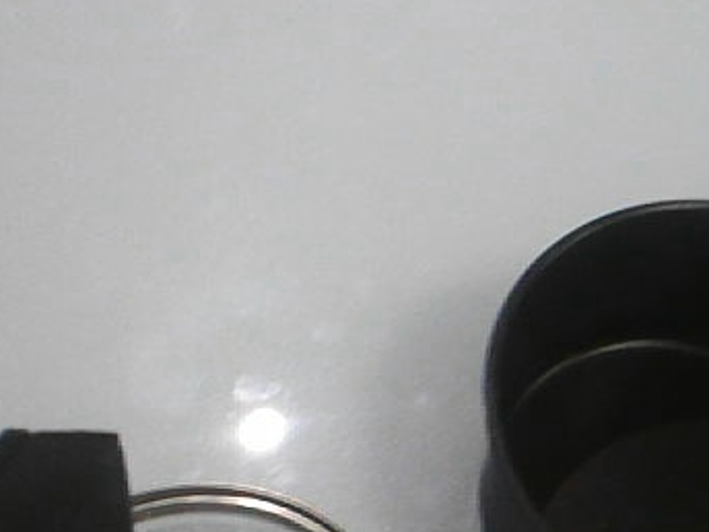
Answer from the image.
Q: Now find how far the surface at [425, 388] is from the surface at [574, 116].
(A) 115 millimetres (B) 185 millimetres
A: B
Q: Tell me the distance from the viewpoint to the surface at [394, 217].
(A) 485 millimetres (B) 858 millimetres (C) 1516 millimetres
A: A
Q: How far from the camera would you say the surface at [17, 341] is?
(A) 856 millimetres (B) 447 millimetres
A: B
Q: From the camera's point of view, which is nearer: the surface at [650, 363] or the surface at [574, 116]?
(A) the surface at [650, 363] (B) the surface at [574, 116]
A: A
